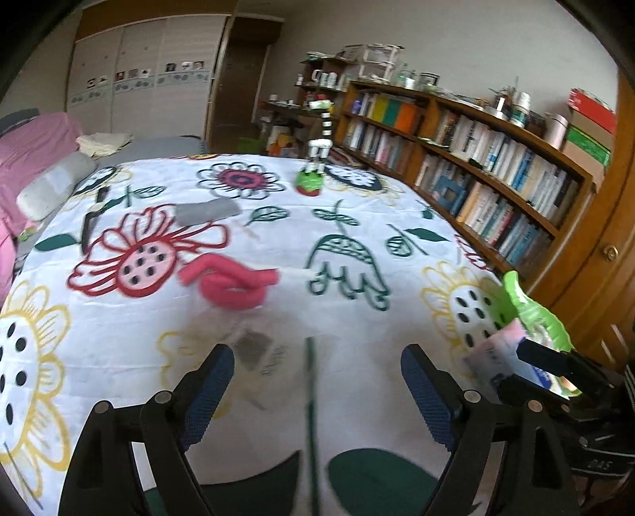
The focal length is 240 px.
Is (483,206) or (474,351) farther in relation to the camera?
(483,206)

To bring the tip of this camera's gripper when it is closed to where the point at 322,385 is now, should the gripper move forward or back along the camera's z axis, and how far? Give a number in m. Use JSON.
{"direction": "forward", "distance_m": 0.043}

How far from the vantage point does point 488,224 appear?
2.775 ft

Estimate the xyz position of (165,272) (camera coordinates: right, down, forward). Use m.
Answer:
(-0.150, -0.008, 0.206)

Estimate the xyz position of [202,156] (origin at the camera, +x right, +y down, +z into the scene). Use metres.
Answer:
(-0.247, -0.259, 0.426)

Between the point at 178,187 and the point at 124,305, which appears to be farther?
the point at 178,187

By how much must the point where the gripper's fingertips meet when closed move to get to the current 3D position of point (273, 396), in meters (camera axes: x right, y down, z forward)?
(-0.032, 0.048, 0.027)

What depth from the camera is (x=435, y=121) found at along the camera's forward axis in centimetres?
91.8

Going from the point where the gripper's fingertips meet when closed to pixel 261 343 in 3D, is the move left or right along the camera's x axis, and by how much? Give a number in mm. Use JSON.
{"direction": "left", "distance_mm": 46}

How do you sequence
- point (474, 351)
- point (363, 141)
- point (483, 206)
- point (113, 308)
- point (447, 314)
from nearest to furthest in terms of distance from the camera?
point (113, 308)
point (474, 351)
point (447, 314)
point (483, 206)
point (363, 141)

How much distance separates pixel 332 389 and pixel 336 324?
6.2cm

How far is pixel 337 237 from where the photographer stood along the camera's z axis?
315mm

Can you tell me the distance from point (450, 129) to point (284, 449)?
4.262 ft

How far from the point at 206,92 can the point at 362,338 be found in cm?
357.4

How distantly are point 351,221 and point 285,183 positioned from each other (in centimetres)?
14.1

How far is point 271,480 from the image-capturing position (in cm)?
11.4

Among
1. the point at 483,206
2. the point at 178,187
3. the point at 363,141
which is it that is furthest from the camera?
the point at 363,141

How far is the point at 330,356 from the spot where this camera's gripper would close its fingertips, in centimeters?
6.9

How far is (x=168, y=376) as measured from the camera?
0.143 meters

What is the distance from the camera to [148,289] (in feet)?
0.613

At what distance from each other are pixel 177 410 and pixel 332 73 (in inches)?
91.66

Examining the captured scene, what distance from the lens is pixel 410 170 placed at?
1.105 metres

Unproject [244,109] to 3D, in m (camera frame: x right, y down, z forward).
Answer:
(-1.474, -3.365, 3.817)

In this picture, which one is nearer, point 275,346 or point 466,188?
point 275,346

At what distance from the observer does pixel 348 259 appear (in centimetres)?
29.0

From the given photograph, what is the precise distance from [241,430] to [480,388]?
9.11 inches

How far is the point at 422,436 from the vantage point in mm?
156
